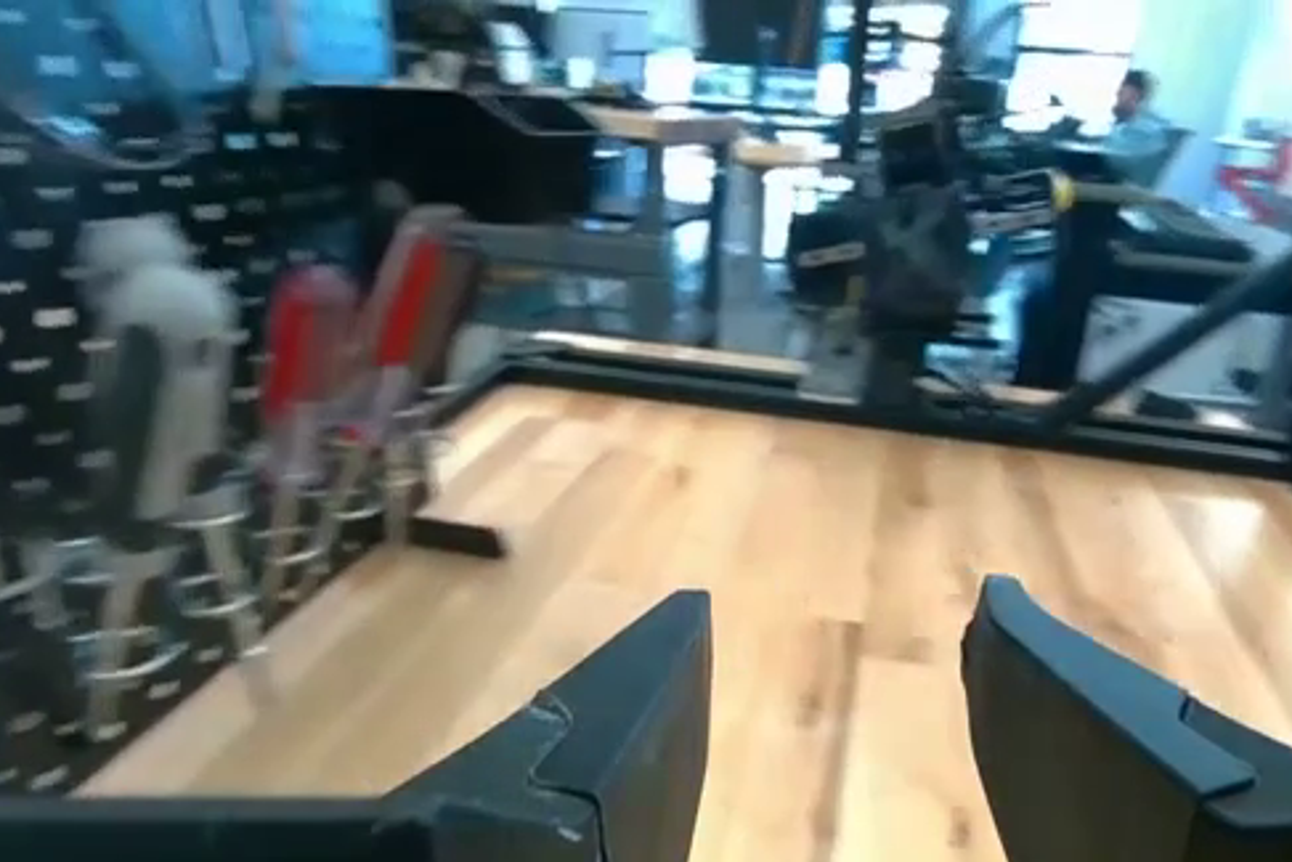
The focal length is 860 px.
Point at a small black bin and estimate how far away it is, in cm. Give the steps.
Pixel: (484, 149)
Edges: (349, 151), (590, 159)
Size in the image = √((590 − 349)² + (159 − 151)²) = 241 px
Actual size ≈ 11.1 cm
Depth = focal length × actual size / size in the image = 860 × 11.1 / 241 = 39.6 cm
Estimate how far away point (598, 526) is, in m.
0.572
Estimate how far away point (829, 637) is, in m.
0.475
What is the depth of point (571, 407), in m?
0.773
